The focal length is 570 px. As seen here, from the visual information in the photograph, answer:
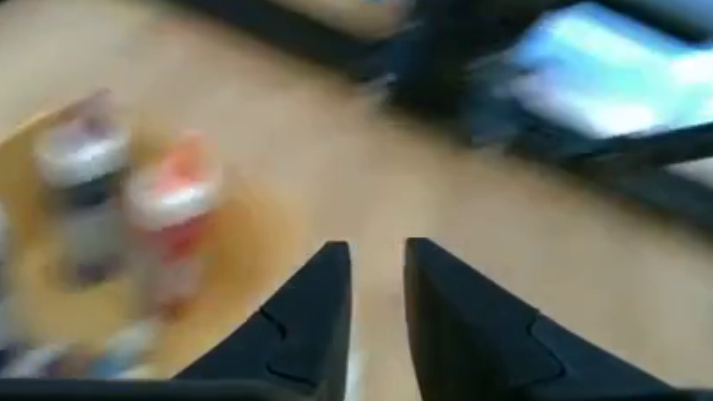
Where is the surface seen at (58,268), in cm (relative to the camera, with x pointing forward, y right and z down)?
(29.8, -16.2, 3.7)

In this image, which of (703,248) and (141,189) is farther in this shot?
(703,248)

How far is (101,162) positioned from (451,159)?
0.306 metres

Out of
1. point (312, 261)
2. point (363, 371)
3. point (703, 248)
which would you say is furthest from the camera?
point (703, 248)

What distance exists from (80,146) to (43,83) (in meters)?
0.197

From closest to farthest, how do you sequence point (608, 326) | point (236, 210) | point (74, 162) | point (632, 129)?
1. point (74, 162)
2. point (236, 210)
3. point (608, 326)
4. point (632, 129)

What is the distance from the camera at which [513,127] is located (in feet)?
1.643

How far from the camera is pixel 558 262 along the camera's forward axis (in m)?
0.439

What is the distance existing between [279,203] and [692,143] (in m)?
0.324

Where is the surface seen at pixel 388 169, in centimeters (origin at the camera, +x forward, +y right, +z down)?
(44.9, 2.4, -2.5)

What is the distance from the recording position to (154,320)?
29.8 centimetres

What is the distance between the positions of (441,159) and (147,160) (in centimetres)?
26.0

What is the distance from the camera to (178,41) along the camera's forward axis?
47.7cm

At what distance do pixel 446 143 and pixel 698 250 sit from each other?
8.97 inches

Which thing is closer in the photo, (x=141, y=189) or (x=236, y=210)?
(x=141, y=189)

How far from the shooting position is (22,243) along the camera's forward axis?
297mm

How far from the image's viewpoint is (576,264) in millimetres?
443

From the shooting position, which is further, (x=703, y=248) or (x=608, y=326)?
(x=703, y=248)

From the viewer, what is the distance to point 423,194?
44.3 cm

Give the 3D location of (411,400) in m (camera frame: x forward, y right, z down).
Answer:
(0.326, 0.029, 0.110)

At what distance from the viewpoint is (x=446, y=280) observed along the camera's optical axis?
87 millimetres

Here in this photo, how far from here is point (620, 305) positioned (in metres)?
0.429

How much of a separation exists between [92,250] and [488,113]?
0.346 meters
